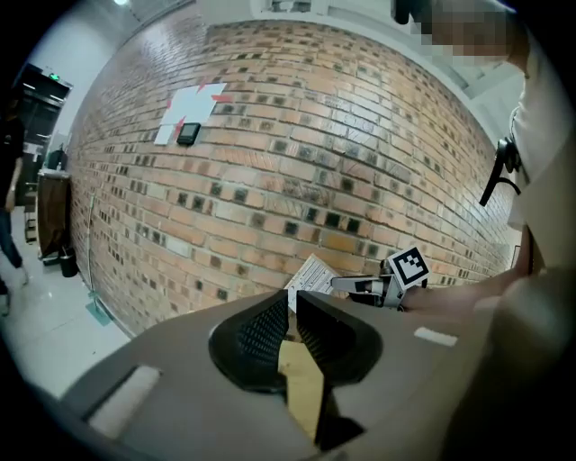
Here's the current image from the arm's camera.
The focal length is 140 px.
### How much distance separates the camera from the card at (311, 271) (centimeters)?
31.1 centimeters

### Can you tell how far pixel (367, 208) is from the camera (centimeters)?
41.6 centimeters

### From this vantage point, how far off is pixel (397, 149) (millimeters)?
395 millimeters

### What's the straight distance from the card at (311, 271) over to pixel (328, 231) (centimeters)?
16.2 centimeters

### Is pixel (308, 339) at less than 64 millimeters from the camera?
nope

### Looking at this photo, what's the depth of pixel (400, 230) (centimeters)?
42.1 centimeters

